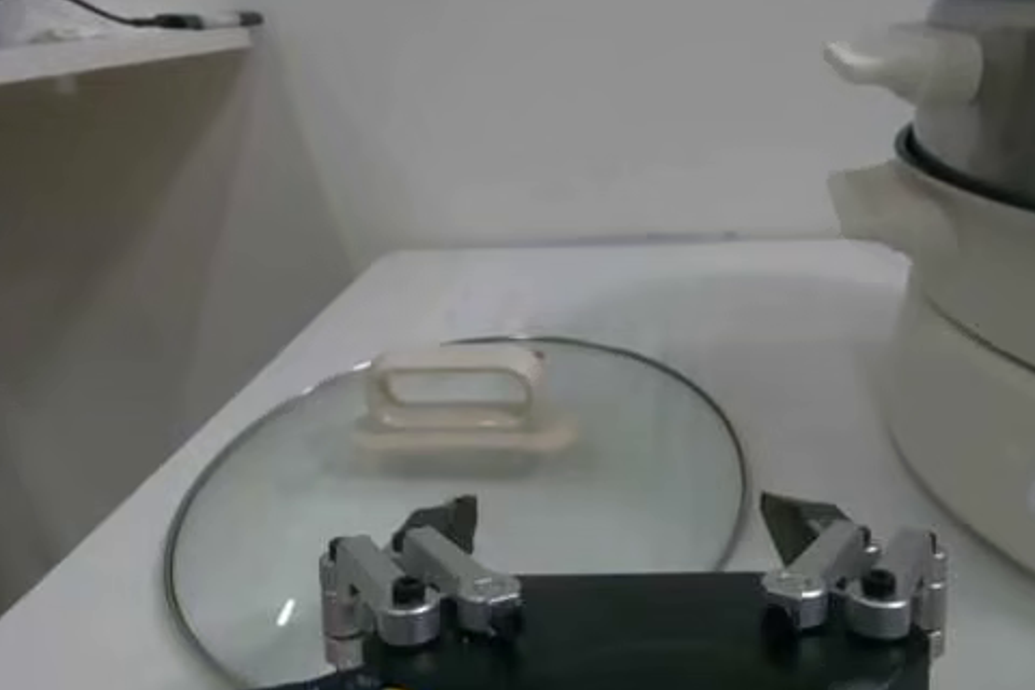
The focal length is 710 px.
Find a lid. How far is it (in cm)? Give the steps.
Position in the image: (550, 425)
Opposite edges: (165, 565), (723, 415)
Apparent size = sqrt((723 - 165)^2 + (565 - 415)^2) = 578 px
True size ≈ 29.0 cm
Distance from the camera = focal length * true size / apparent size = 710 * 29.0 / 578 = 35.6 cm
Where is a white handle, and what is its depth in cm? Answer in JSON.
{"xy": [915, 59], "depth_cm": 25.2}
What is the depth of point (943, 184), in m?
0.261
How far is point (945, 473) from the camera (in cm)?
30.3
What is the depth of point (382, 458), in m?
0.389
